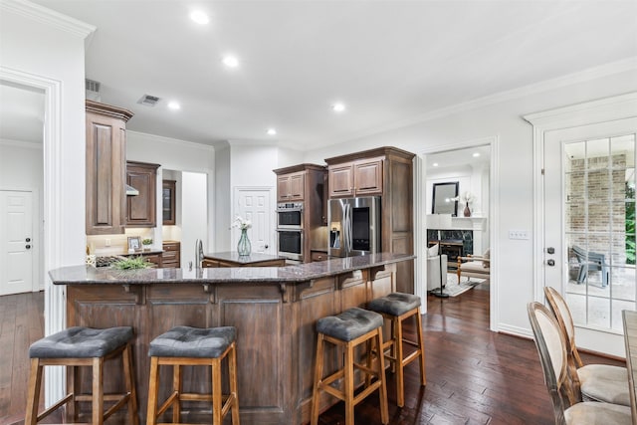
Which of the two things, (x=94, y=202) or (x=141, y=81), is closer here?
(x=94, y=202)

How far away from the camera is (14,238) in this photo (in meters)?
5.58

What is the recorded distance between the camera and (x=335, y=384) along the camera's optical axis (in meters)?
2.30

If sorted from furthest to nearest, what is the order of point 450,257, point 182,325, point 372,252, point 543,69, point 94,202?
point 450,257, point 372,252, point 543,69, point 94,202, point 182,325

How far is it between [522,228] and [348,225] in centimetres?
215

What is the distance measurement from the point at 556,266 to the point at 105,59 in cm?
511

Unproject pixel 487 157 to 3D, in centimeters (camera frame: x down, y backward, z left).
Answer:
(-129, -709, -398)

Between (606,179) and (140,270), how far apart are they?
4428 millimetres

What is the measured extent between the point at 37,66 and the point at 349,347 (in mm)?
2909

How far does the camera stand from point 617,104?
2979 millimetres

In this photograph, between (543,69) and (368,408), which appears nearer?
(368,408)

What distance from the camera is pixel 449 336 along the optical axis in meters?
3.53

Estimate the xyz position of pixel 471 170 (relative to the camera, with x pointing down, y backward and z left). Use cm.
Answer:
(-110, -789, -401)

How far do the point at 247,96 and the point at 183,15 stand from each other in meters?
1.52

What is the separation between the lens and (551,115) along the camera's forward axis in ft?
10.9

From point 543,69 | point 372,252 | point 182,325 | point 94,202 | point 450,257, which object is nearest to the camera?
point 182,325

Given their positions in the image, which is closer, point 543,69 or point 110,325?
point 110,325

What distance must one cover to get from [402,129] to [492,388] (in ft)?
11.5

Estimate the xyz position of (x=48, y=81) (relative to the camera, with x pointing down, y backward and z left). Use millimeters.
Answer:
(-951, -2178, 1955)

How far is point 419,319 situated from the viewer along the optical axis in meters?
2.57

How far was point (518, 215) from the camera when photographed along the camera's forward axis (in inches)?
141

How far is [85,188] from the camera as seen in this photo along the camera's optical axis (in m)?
2.31

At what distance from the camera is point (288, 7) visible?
2178 millimetres
